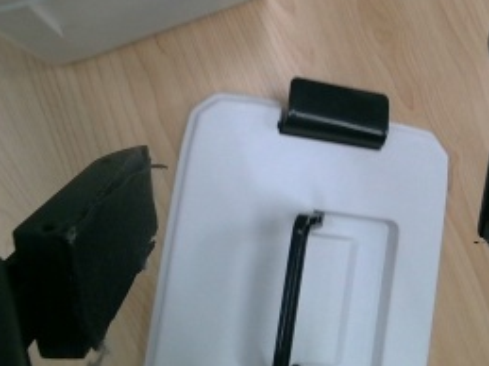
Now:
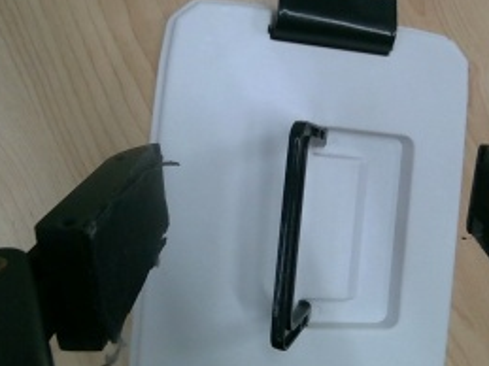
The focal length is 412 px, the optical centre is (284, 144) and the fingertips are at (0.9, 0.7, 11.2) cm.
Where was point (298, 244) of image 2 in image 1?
[297, 308]
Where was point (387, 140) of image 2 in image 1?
[376, 223]
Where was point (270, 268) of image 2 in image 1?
[271, 330]
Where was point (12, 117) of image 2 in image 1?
[47, 188]
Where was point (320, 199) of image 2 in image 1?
[315, 274]
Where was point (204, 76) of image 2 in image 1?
[221, 164]
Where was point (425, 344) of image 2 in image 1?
out of view
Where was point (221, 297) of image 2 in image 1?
[225, 359]
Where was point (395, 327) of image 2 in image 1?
out of view
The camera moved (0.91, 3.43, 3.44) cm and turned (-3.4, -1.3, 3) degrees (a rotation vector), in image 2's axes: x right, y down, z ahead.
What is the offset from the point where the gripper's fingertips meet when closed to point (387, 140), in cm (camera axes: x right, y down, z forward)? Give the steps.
Same point in image 1: (376, 223)
Lens distortion: small
Without the rotation = (376, 223) rotated by (3.4, 1.3, -3) degrees = (388, 193)
Parallax in y = 193 - 140 = 53 px
Pixels from centre = 193 - 144 = 49 px
Depth = (focal length * move down - pixels from centre * move ahead) / parallax = (412 * 3.43 - 49 * 3.44) / 53 = (1413.16 - 168.56) / 53 = 1244.6 / 53 = 23.5 cm
Right of the camera = (x - centre x) * depth / focal length = (387 - 284) * 23.5 / 412 = 5.9 cm
Down from the camera = (y - centre y) * depth / focal length = (140 - 144) * 23.5 / 412 = -0.2 cm
Offset = (right, down, depth) - fingertips = (5.9, -0.2, 23.5) - (0.9, 0.7, 11.2) = (5.0, -0.9, 12.3) cm
Between the fingers? no
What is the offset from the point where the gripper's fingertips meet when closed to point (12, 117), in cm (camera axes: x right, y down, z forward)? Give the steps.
Same point in image 1: (47, 188)
Lens distortion: small
Without the rotation = (47, 188) rotated by (3.4, 1.3, -3) degrees = (62, 175)
Parallax in y = 175 - 117 = 58 px
Pixels from centre = 175 - 144 = 31 px
Depth = (focal length * move down - pixels from centre * move ahead) / parallax = (412 * 3.43 - 31 * 3.44) / 58 = (1413.16 - 106.64) / 58 = 1306.52 / 58 = 22.5 cm
Right of the camera = (x - centre x) * depth / focal length = (12 - 284) * 22.5 / 412 = -14.9 cm
Down from the camera = (y - centre y) * depth / focal length = (117 - 144) * 22.5 / 412 = -1.5 cm
Offset = (right, down, depth) - fingertips = (-14.9, -1.5, 22.5) - (0.9, 0.7, 11.2) = (-15.8, -2.2, 11.3) cm
Between the fingers? no
